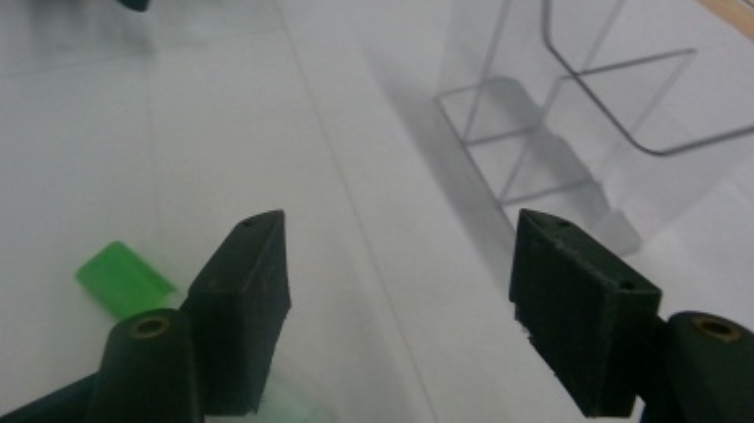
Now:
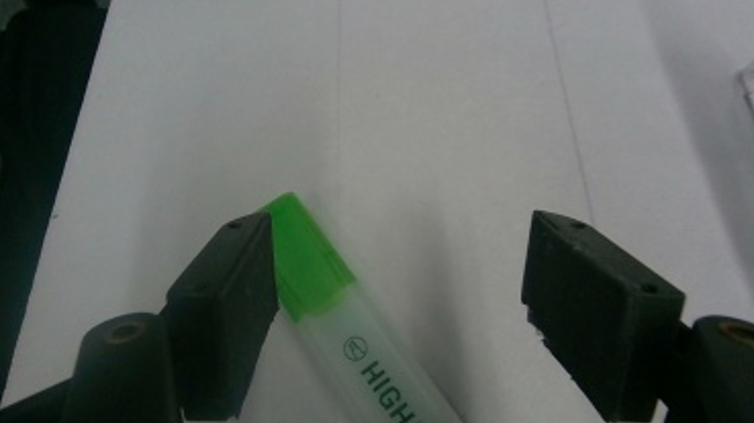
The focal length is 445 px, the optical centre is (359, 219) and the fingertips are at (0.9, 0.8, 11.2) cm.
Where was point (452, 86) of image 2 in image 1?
[243, 143]
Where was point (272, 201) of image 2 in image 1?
[101, 250]
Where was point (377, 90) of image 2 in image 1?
[185, 157]
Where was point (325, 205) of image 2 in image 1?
[151, 245]
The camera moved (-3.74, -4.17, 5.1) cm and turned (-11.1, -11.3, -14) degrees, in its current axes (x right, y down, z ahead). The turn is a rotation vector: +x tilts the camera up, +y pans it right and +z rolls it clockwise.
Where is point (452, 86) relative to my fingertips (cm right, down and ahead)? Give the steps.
Match in image 1: (243, 143)
Lens distortion: small
Without the rotation = (243, 143) rotated by (11.1, 11.3, 14) degrees = (362, 38)
Parallax in x = 362 - 452 = -90 px
Pixels from centre = 362 - 359 = 3 px
Depth = (focal length * move right - pixels from centre * move ahead) / parallax = (445 * (-3.74) - 3 * 5.1) / (-90) = (-1664.3 - 15.3) / (-90) = -1679.6 / (-90) = 18.7 cm
Right of the camera = (x - centre x) * depth / focal length = (452 - 359) * 18.7 / 445 = 3.9 cm
Down from the camera = (y - centre y) * depth / focal length = (86 - 219) * 18.7 / 445 = -5.6 cm
From the fingertips = (right, down, depth) - fingertips = (3.9, -5.6, 18.7) - (0.9, 0.8, 11.2) = (3.0, -6.4, 7.5) cm
Would the fingertips close on that exact spot? no
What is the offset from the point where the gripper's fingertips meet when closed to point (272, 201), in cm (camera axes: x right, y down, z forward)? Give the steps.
Match in image 1: (101, 250)
Lens distortion: small
Without the rotation = (101, 250) rotated by (11.1, 11.3, 14) degrees = (214, 116)
Parallax in y = 116 - 201 = -85 px
Pixels from centre = 116 - 219 = -103 px
Depth = (focal length * move down - pixels from centre * move ahead) / parallax = (445 * (-4.17) - (-103) * 5.1) / (-85) = (-1855.65 - (-525.3)) / (-85) = -1330.35 / (-85) = 15.7 cm
Right of the camera = (x - centre x) * depth / focal length = (272 - 359) * 15.7 / 445 = -3.1 cm
Down from the camera = (y - centre y) * depth / focal length = (201 - 219) * 15.7 / 445 = -0.6 cm
From the fingertips = (right, down, depth) - fingertips = (-3.1, -0.6, 15.7) - (0.9, 0.8, 11.2) = (-4.0, -1.4, 4.5) cm
Would the fingertips close on that exact spot? no
